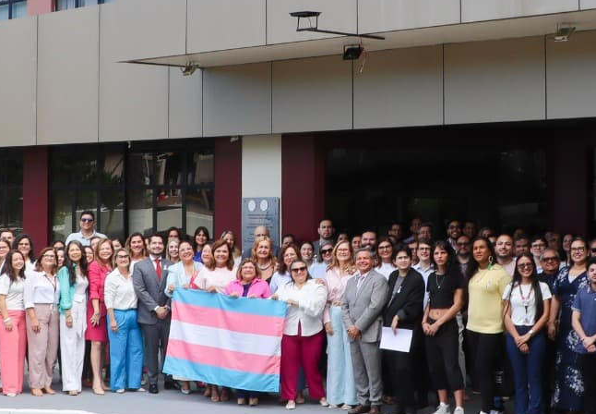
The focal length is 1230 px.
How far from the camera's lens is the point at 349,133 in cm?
1861

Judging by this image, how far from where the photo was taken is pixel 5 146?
77.9ft

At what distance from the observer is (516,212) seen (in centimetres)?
1955

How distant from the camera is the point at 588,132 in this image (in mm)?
18200

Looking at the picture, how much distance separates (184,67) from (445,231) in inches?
190

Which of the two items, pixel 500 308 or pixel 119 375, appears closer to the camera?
pixel 500 308

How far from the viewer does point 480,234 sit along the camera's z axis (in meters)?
13.6

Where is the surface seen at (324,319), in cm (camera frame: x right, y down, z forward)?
(30, 127, 1398)

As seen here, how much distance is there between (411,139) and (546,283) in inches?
257

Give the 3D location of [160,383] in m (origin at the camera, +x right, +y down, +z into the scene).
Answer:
(-1.69, 2.15, 15.10)

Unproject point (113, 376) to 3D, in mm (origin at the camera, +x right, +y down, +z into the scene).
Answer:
(-2258, 2073, 15084)

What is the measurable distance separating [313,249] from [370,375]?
9.47 ft

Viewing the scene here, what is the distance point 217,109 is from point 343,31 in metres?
4.38

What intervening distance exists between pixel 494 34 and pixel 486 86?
0.88m

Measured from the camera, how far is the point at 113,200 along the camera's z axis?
22806 mm

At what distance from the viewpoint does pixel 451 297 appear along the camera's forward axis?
41.8ft

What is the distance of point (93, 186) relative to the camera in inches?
913

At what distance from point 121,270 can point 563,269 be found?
17.5 feet

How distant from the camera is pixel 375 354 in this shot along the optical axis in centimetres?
1327
